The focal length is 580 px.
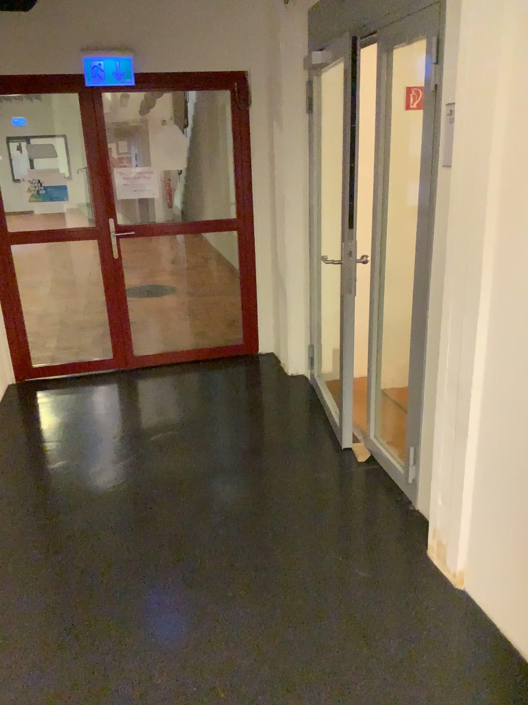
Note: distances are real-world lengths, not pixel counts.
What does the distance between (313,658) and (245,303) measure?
3.02 m

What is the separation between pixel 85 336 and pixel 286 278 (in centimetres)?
162

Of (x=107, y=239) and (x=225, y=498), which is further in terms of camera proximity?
(x=107, y=239)

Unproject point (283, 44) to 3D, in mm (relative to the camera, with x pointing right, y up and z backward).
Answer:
(133, 1963, -3816)

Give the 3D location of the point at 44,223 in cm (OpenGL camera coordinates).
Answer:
(-153, 85, -409)

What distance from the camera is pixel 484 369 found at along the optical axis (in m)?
1.85

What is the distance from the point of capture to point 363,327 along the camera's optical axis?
3.02m

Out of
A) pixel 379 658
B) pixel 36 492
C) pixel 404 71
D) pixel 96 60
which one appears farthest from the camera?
pixel 96 60

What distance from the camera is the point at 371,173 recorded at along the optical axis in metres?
2.80

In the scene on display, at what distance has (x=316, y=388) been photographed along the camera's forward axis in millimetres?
4020

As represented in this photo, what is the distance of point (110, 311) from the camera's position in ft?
14.3

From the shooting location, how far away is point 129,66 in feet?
12.5

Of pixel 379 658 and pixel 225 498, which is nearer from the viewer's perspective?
pixel 379 658

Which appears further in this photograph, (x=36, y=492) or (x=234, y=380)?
(x=234, y=380)

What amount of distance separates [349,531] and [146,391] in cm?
206

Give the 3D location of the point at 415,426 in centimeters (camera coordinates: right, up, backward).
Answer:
(70, -37, -267)

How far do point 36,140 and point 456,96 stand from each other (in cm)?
305

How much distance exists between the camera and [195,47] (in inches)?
157

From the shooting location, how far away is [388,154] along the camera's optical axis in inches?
111

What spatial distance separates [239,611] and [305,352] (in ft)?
7.51

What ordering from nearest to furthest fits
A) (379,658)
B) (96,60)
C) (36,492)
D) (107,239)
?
(379,658) < (36,492) < (96,60) < (107,239)

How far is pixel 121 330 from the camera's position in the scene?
446 centimetres

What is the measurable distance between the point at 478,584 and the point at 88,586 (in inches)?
57.1
